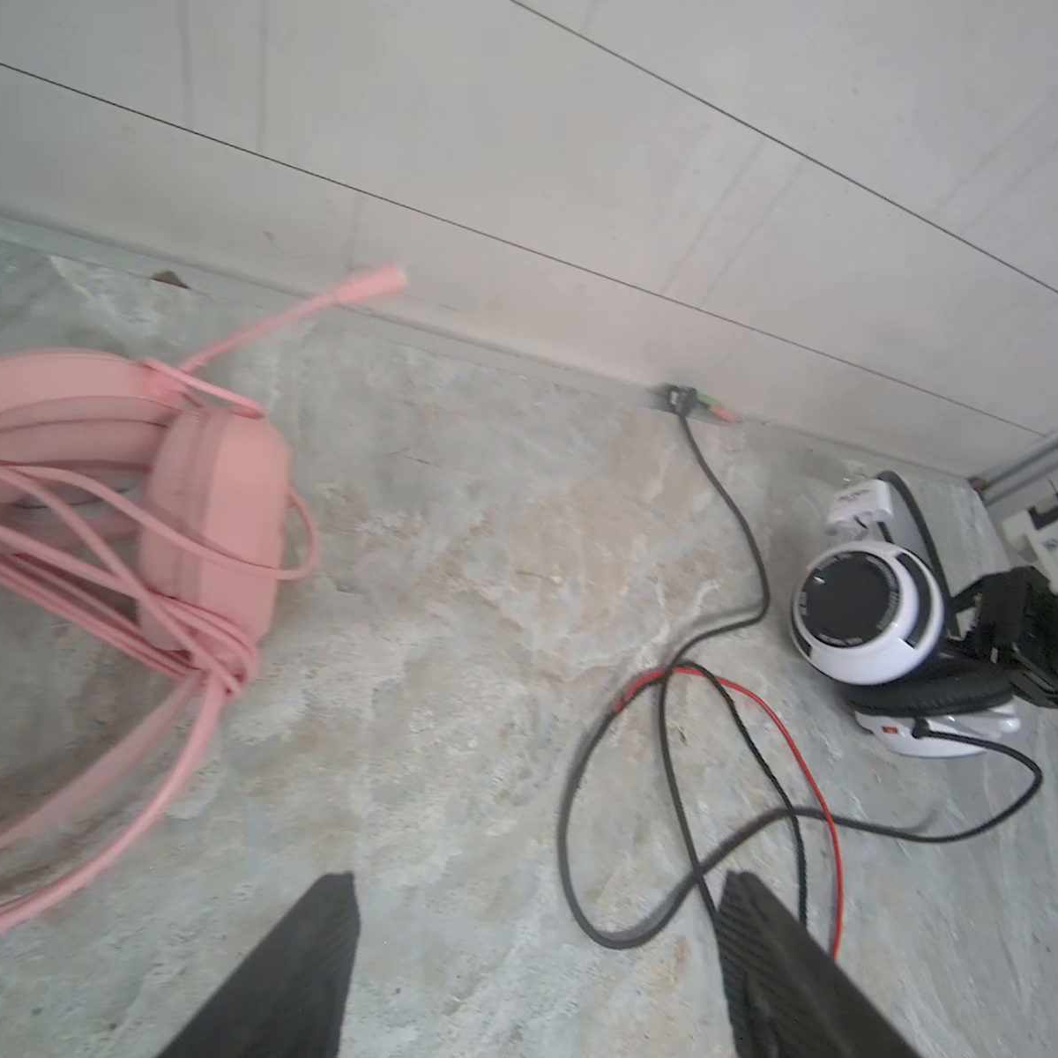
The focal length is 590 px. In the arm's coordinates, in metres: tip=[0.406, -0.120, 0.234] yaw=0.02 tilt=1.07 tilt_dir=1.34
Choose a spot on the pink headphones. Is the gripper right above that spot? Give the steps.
Pink headphones: pixel (40, 428)
Where the gripper would land: (332, 937)
Offset right in the image ≈ -0.143 m
Offset up in the image ≈ 0.151 m
Image right, in the arm's axes = (cos(yaw), sin(yaw)) = (cos(0.02), sin(0.02)) = (1.000, 0.020)
Image up, in the arm's axes = (-sin(yaw), cos(yaw)) = (-0.020, 1.000)
Move = offset right · image right + offset up · image up = -0.143 · (1.000, 0.020) + 0.151 · (-0.020, 1.000) = (-0.146, 0.148) m
Target = tip + move = (0.406, -0.120) + (-0.146, 0.148) = (0.260, 0.028) m
Distance to move = √((-0.146)² + 0.148²) = 0.208 m
Lined up (within 0.02 m)? 0.208 ≥ 0.02, so no
